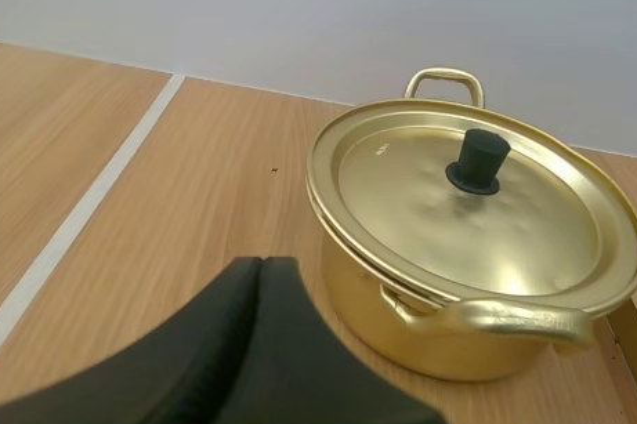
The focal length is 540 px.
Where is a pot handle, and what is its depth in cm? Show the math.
Position in the image: (565, 326)
Edge pixels: (390, 307), (592, 331)
Apparent size = sqrt((592 - 390)^2 + (331 - 307)^2) = 203 px
Physical size ≈ 7.8 cm
Distance = focal length * physical size / apparent size = 540 * 7.8 / 203 = 20.7 cm
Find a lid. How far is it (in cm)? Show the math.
Position in the image: (516, 218)
Edge pixels: (343, 115), (609, 308)
Apparent size = sqrt((609 - 343)^2 + (308 - 115)^2) = 329 px
Physical size ≈ 16.7 cm
Distance = focal length * physical size / apparent size = 540 * 16.7 / 329 = 27.4 cm
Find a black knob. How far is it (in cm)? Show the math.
Position in the image: (485, 149)
Edge pixels: (469, 191), (486, 131)
Apparent size = sqrt((486 - 469)^2 + (191 - 131)^2) = 62 px
Physical size ≈ 3.1 cm
Distance = focal length * physical size / apparent size = 540 * 3.1 / 62 = 27.0 cm
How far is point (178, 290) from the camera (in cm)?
28.0
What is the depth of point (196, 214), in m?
0.333
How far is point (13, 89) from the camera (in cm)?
41.9
